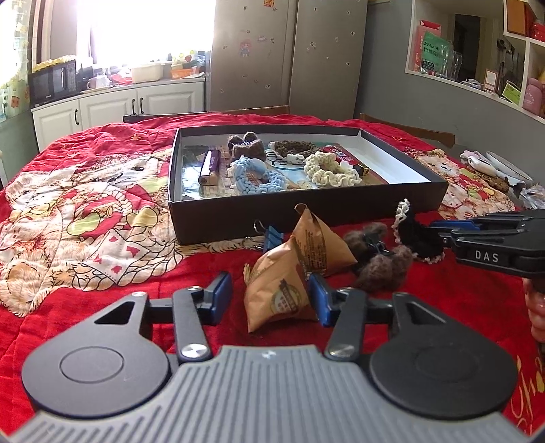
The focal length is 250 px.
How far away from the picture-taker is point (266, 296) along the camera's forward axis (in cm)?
13.0

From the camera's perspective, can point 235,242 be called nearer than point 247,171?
Yes

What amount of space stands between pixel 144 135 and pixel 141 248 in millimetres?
309

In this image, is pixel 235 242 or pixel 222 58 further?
pixel 222 58

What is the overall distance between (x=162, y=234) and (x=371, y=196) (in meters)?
0.194

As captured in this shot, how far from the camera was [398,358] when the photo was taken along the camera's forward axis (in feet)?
0.171

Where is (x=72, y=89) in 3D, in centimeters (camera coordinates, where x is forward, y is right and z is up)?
(117.5, -135.3, 87.3)

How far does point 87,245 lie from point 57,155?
0.325m

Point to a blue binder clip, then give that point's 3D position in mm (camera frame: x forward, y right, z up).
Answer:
(273,235), at (206, 3, -16)

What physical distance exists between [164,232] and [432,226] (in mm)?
248

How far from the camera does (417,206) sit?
0.861 feet

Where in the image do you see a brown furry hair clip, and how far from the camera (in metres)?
(378, 259), 0.162 metres

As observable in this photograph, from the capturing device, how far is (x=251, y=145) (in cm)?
30.6

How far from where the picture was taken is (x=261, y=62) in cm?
118.6

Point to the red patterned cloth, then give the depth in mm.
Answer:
(85,211), 219 mm

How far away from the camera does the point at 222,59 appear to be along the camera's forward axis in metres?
1.126

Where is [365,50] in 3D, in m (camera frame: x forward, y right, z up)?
(1.323, 0.630, 1.088)

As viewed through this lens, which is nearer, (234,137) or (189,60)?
(234,137)

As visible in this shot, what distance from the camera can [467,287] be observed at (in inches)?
6.77

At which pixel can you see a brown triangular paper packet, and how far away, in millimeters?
[283,296], 129 millimeters

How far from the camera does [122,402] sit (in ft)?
0.118
